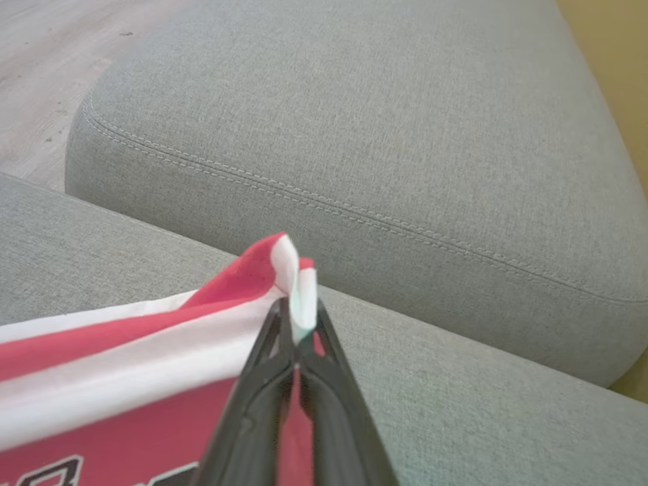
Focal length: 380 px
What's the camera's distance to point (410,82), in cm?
39.2 cm
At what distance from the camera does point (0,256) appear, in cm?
18.1 cm
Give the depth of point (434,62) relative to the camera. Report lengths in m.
0.432 m
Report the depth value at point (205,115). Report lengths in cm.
32.0 cm
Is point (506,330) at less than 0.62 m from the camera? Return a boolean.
true
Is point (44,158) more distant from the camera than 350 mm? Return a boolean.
true
